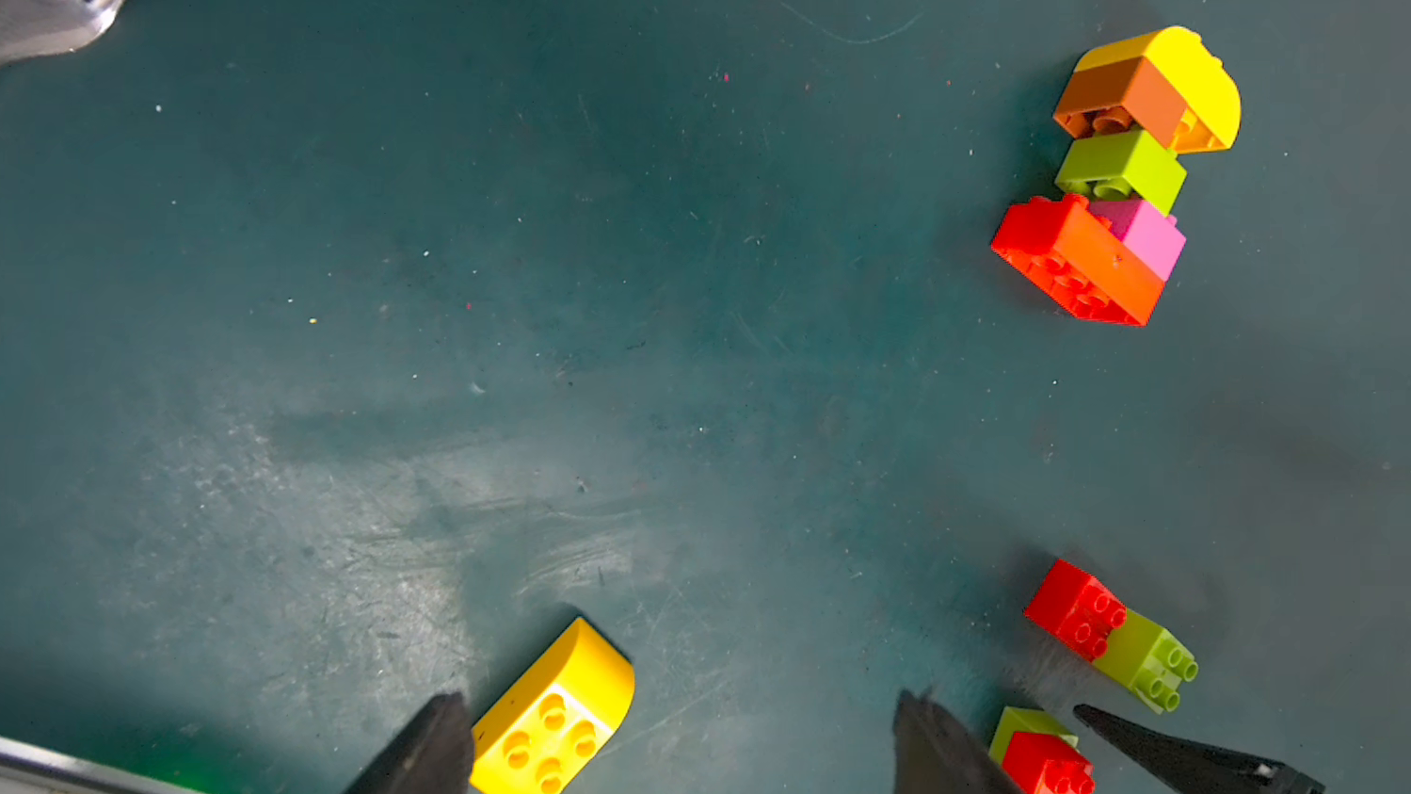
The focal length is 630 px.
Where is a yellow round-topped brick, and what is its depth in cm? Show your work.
Position in the image: (550, 724)
Opposite edges: (512, 686), (589, 760)
Span in the image = √((589 − 512)² + (760 − 686)²) = 107 px
Actual span ≈ 3.6 cm
Depth = focal length × actual span ÷ span in the image = 630 × 3.6 ÷ 107 = 21.2 cm
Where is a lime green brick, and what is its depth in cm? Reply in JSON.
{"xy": [1114, 168], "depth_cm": 24.0}
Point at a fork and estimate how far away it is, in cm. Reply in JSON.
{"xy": [41, 10], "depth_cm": 15.7}
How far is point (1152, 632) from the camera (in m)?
0.29
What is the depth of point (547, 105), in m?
0.20
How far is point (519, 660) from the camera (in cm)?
22.7
